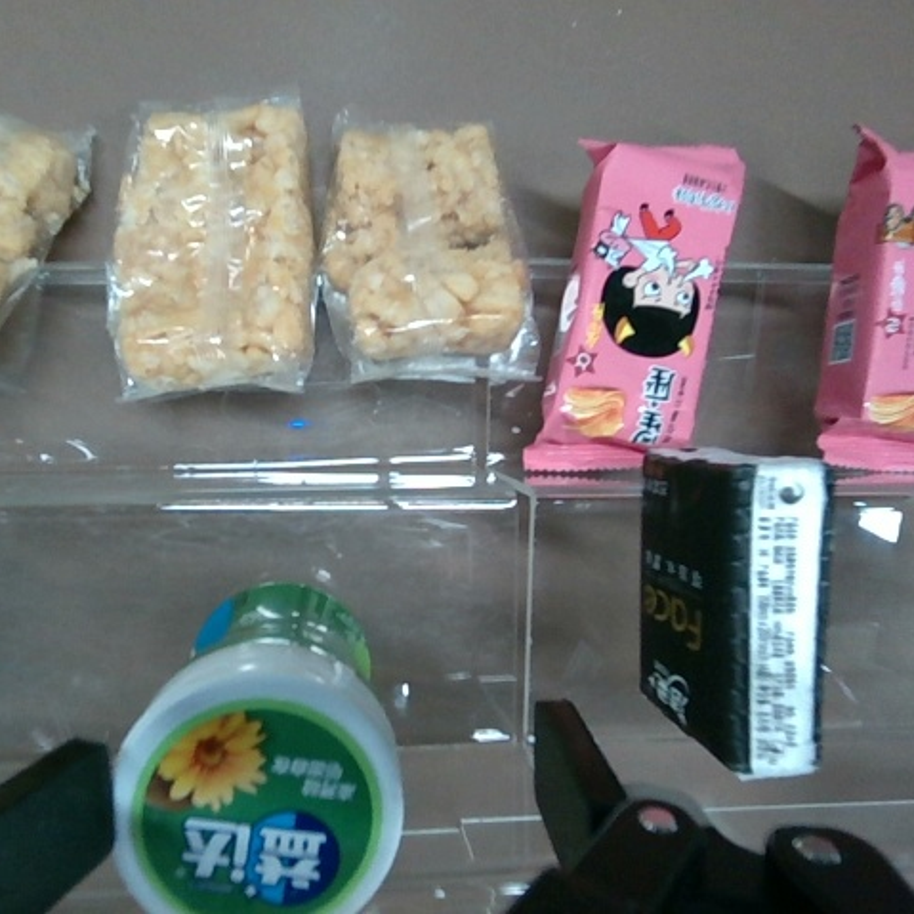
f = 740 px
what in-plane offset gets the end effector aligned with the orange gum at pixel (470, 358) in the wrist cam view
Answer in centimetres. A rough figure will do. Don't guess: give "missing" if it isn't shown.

missing

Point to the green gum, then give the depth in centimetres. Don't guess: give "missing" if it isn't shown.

(258, 785), 13 centimeters

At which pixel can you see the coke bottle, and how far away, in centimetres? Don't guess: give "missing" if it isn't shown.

missing

